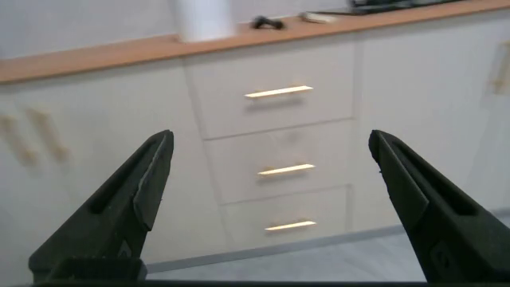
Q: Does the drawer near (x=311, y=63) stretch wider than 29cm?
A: no
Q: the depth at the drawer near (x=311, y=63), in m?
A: 0.606m
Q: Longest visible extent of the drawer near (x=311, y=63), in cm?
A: 37.7cm
